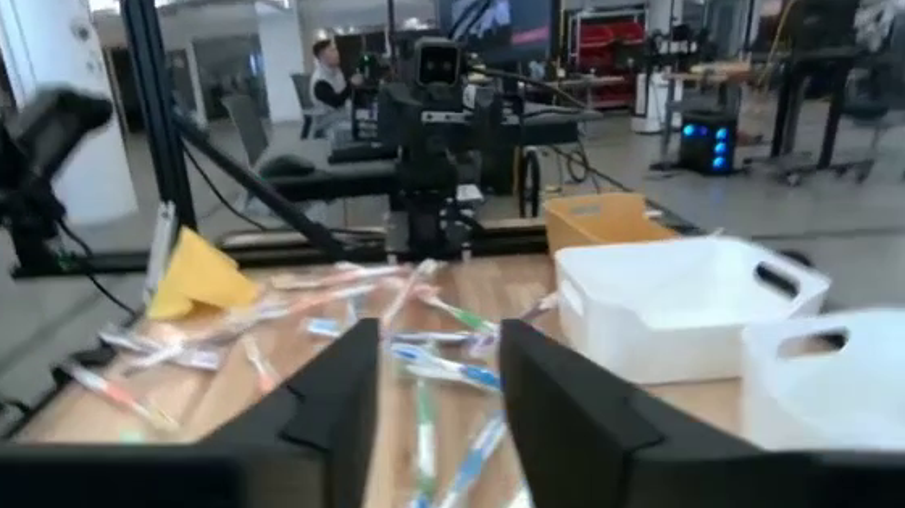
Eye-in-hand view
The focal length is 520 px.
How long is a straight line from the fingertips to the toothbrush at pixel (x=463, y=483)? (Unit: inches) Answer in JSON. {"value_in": 11.2}
